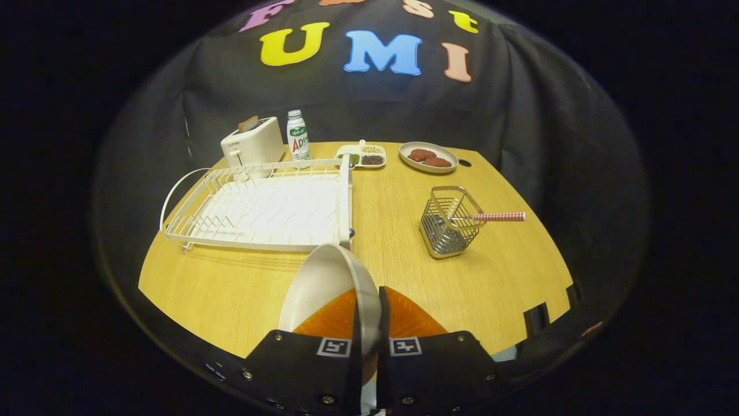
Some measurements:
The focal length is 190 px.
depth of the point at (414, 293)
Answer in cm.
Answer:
Approx. 25.0 cm.
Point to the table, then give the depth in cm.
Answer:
(392, 231), 34.3 cm
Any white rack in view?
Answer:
Yes.
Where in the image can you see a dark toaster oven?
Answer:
Not in frame.
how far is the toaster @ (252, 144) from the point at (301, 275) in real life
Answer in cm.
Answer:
Approx. 38.5 cm.
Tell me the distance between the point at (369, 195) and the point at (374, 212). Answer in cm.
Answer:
Approx. 6.6 cm.
